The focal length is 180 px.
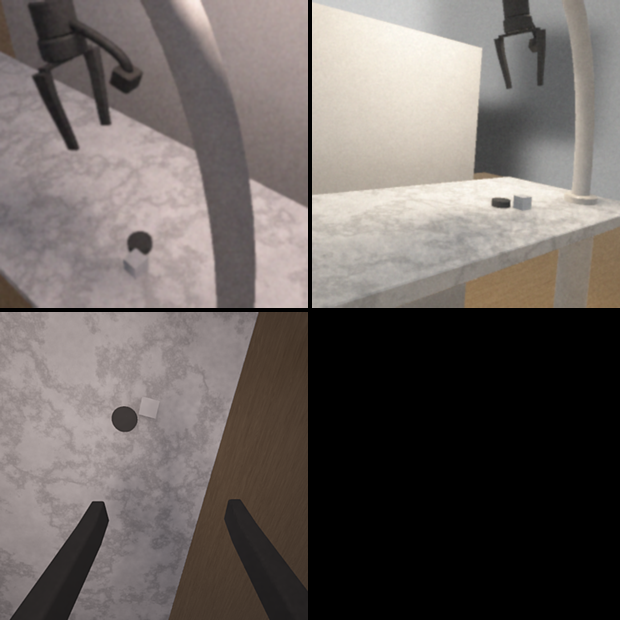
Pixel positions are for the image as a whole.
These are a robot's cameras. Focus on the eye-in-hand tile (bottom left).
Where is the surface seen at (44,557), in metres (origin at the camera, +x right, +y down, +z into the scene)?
(-0.265, 0.223, 0.466)

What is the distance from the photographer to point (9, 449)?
38.1 cm

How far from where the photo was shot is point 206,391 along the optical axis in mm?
352

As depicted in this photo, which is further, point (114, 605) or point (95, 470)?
point (114, 605)

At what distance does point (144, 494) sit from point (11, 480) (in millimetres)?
276

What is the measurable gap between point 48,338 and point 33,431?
0.543ft

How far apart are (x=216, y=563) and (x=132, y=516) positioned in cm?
153.9

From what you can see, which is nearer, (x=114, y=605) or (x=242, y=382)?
(x=114, y=605)

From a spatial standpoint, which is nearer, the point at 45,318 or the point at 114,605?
the point at 45,318

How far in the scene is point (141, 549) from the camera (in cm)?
46.8

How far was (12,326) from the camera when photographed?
31.7 cm

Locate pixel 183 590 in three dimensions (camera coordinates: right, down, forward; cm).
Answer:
(28.3, 117.4, 171.0)

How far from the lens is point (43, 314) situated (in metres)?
0.312

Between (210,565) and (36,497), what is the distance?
1.661m

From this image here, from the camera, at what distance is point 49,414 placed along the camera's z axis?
361mm

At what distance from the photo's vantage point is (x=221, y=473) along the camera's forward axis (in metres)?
1.344

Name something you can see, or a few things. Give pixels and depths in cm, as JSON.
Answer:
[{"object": "block", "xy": [149, 407], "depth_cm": 33.0}, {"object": "cap", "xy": [124, 418], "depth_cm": 35.0}]

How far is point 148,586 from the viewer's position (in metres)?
0.509
